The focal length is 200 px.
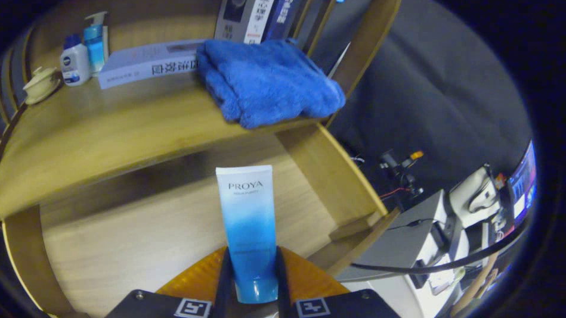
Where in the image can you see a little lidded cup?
(41, 83)

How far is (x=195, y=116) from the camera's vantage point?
207mm

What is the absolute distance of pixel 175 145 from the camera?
17.1 centimetres

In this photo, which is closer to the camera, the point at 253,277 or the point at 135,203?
the point at 253,277

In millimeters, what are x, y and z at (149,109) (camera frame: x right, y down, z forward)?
(-158, -76, 192)

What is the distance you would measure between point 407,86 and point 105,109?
1160 millimetres

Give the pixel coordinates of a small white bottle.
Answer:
(75,64)

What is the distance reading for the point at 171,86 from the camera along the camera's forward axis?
235 millimetres

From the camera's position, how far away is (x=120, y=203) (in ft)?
0.96

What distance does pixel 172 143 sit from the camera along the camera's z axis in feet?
0.56

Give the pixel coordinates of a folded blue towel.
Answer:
(266,81)

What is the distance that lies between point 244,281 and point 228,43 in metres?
0.34

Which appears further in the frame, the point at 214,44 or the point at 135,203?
the point at 135,203

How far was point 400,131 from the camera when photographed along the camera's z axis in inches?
38.67

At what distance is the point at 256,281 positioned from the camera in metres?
0.11

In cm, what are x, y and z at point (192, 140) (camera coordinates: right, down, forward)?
(-9.0, -2.4, 18.2)

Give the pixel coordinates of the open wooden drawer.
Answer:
(132,242)

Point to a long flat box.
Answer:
(149, 64)

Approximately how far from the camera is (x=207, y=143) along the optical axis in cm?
19.0

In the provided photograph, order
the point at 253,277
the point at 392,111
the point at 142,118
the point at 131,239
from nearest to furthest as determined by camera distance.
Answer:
the point at 253,277 → the point at 142,118 → the point at 131,239 → the point at 392,111

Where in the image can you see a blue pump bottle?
(94, 45)

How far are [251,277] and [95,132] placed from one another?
0.781 ft

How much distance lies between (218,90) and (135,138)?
0.367 ft
